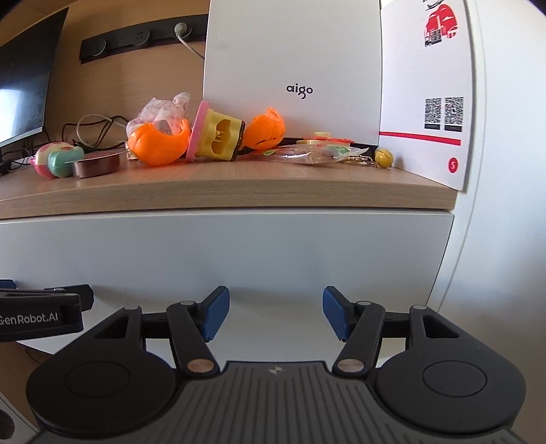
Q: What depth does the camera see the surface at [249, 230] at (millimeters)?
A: 159 millimeters.
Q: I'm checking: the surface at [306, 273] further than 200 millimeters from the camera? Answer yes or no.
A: No.
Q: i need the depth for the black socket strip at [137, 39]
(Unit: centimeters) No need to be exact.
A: 49 centimeters.
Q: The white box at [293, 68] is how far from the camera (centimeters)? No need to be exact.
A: 27 centimeters.
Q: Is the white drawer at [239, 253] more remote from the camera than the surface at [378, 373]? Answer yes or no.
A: Yes.
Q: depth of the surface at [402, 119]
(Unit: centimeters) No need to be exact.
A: 24 centimeters.
